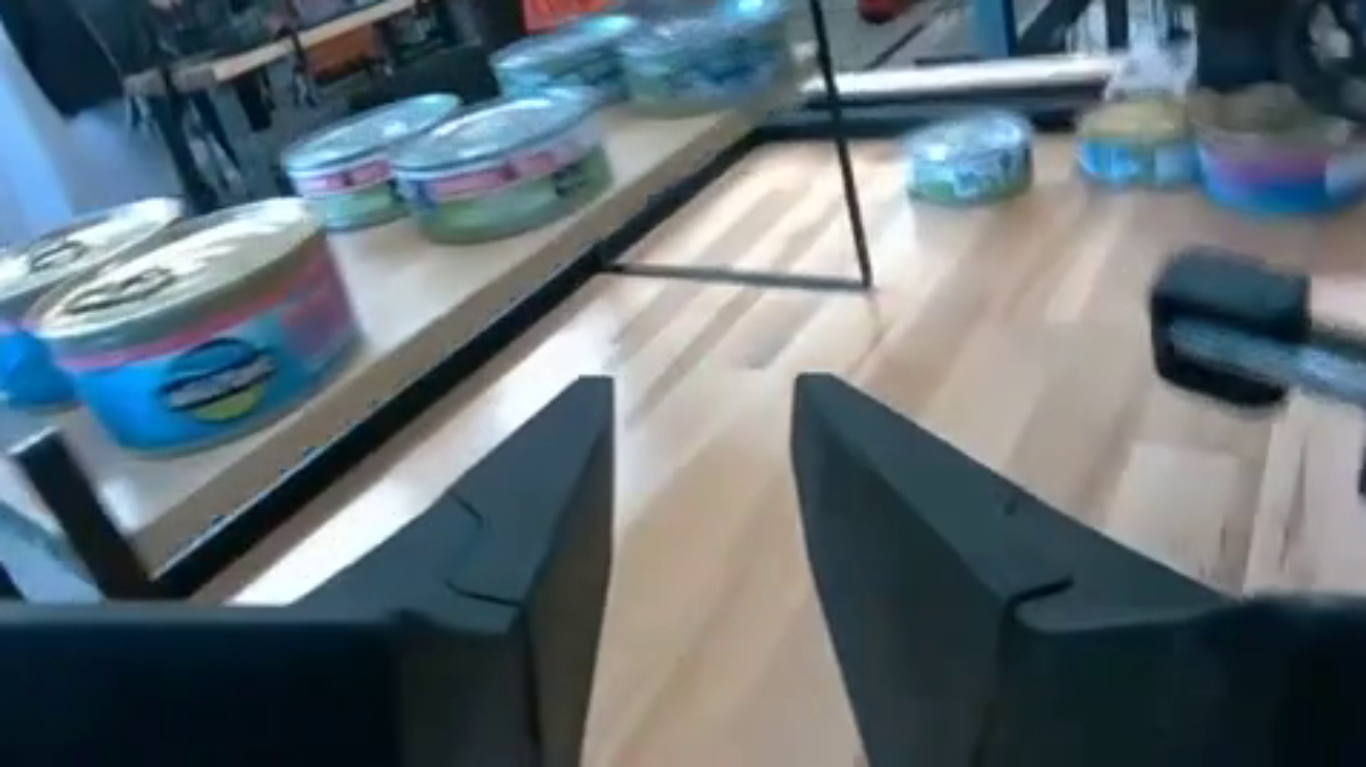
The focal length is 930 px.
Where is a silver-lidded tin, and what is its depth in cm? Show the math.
Pixel: (505, 167)
Edge pixels: (406, 200), (599, 136)
Size in pixels = sqrt((599 - 406)^2 + (200 - 136)^2) = 203 px
True size ≈ 7.9 cm
Distance from the camera = focal length * true size / size in pixels = 930 * 7.9 / 203 = 36.2 cm
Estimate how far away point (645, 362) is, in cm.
53.3
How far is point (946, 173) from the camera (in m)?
0.605
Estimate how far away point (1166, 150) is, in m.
0.549
